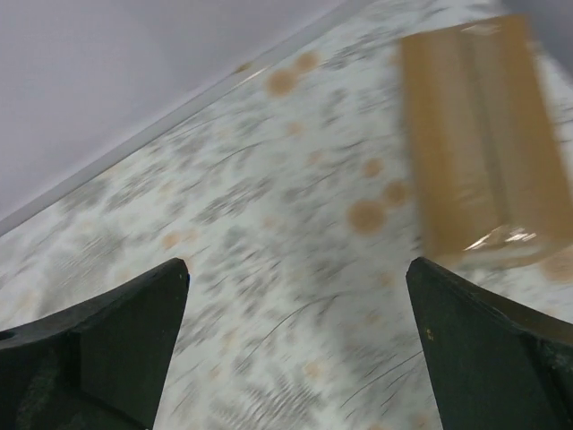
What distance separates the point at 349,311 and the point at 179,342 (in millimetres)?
193

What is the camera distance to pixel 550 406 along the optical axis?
0.063 metres

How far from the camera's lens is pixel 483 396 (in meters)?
0.087

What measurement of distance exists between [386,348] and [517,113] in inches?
9.16

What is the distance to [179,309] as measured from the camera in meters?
0.142

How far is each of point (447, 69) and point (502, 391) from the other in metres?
0.265

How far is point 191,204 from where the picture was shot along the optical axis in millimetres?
475

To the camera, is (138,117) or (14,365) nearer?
(14,365)

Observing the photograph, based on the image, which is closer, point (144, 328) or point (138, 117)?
point (144, 328)

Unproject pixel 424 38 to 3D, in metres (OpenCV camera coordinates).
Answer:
(0.109, -0.139, 0.300)

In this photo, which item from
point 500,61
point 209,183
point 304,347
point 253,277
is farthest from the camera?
point 209,183

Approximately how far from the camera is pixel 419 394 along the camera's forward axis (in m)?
0.347

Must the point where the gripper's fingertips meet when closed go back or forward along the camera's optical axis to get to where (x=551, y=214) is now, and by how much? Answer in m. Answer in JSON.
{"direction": "forward", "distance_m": 0.091}

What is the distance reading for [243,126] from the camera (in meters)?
0.481

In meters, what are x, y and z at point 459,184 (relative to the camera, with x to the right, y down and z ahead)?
(0.120, -0.021, 0.264)

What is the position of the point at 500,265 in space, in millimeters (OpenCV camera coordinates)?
(199, 47, 353)

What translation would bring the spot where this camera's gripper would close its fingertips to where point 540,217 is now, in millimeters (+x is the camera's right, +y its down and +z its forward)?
(159, -19, 93)

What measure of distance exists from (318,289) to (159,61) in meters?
0.319

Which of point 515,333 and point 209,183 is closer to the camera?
point 515,333

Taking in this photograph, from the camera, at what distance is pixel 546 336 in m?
0.071

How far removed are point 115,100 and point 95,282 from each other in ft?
0.741

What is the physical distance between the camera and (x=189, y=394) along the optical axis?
0.413 m

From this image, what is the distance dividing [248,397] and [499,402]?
0.356 metres

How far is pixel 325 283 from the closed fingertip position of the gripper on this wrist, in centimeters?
25.8

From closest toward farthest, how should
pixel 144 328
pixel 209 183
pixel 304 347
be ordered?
pixel 144 328 → pixel 304 347 → pixel 209 183

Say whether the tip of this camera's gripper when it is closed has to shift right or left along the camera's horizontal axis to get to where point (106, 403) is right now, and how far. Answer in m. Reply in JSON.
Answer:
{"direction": "left", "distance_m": 0.046}

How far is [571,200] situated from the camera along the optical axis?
242 millimetres
